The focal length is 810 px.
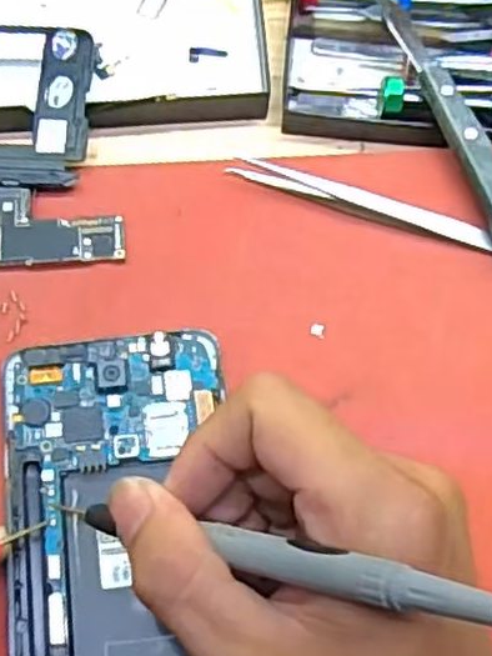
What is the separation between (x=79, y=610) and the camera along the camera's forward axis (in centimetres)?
25.2

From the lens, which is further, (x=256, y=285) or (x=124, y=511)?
(x=256, y=285)

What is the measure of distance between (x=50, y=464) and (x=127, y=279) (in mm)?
76

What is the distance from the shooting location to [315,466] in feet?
0.64

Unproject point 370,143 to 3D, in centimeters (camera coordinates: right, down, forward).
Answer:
(5.1, -7.7, 34.6)

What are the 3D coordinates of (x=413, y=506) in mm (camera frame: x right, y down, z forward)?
(38, 41, 189)

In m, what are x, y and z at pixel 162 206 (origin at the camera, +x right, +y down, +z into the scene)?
(-0.033, -0.047, 0.315)

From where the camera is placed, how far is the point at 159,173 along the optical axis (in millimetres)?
322

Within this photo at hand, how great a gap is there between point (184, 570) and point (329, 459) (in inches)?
1.74

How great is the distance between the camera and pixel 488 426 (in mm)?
288

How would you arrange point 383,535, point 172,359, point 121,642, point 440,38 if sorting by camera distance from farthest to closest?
point 440,38, point 172,359, point 121,642, point 383,535

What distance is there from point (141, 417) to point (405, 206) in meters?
0.13

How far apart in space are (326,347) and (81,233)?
0.336 feet

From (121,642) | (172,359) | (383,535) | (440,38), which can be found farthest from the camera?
(440,38)

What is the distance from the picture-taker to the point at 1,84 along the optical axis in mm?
347

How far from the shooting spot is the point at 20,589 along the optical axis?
25.2 centimetres

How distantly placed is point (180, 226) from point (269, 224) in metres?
0.03

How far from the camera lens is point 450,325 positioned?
0.30 meters

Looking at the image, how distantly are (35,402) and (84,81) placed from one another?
139mm

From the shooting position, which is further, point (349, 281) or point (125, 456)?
point (349, 281)

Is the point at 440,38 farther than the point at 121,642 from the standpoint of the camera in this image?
Yes

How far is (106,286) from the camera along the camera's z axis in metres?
0.30

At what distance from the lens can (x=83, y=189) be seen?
1.042 ft
